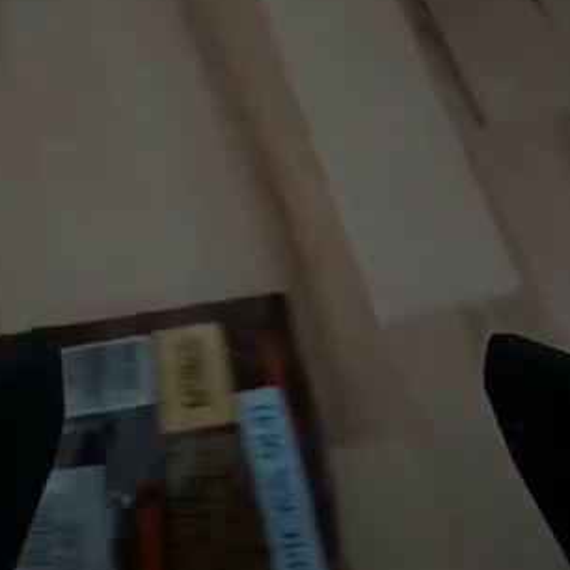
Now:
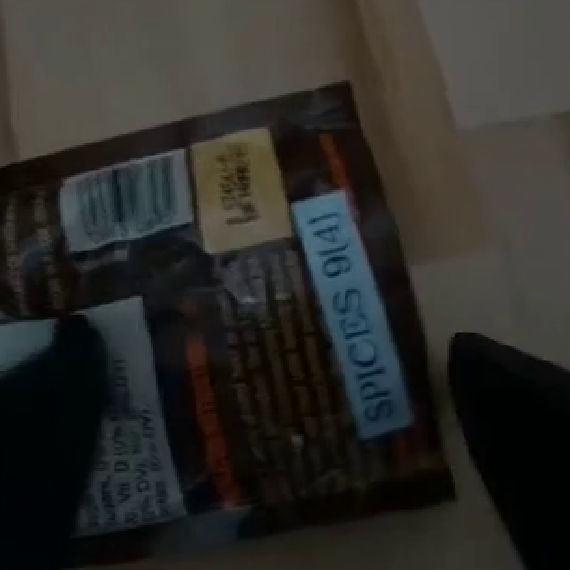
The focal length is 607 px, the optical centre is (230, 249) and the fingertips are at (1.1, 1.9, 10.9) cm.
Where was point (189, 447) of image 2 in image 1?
out of view
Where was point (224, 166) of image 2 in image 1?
[181, 355]
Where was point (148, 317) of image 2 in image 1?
[108, 485]
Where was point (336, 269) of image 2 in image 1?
[270, 452]
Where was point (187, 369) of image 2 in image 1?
[138, 534]
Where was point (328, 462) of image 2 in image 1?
out of view
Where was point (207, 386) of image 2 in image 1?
[156, 551]
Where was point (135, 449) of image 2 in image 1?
out of view
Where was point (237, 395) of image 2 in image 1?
[185, 561]
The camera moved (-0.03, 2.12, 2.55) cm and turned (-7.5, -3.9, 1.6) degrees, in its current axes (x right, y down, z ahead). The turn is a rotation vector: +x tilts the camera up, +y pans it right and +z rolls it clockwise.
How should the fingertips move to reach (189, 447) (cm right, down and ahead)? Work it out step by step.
Match in image 1: out of view, so can't triangulate
Depth by eye ~ 10.0 cm
Right of the camera = (x - centre x) * depth / focal length = (189 - 230) * 10.0 / 607 = -0.7 cm
Down from the camera = (y - centre y) * depth / focal length = (447 - 249) * 10.0 / 607 = 3.3 cm
From the fingertips = (right, down, depth) - fingertips = (-0.7, 3.3, 10.0) - (1.1, 1.9, 10.9) = (-1.8, 1.4, -0.9) cm
Is that point where the fingertips would close? maybe
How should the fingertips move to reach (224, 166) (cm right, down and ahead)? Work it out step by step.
Match in image 1: (181, 355)
Lens distortion: small
Corrected for the turn = (181, 355) rotated by (7.5, 3.9, -1.6) degrees = (225, 275)
Disparity in y = 275 - 166 = 109 px
Pixels from centre = 275 - 249 = 26 px
Depth = (focal length * move down - pixels from centre * move ahead) / disparity = (607 * 2.12 - 26 * 2.55) / 109 = (1286.84 - 66.3) / 109 = 1220.54 / 109 = 11.2 cm
Right of the camera = (x - centre x) * depth / focal length = (224 - 230) * 11.2 / 607 = -0.1 cm
Down from the camera = (y - centre y) * depth / focal length = (166 - 249) * 11.2 / 607 = -1.5 cm
From the fingertips = (right, down, depth) - fingertips = (-0.1, -1.5, 11.2) - (1.1, 1.9, 10.9) = (-1.2, -3.4, 0.3) cm
Is that point where the fingertips would close? no
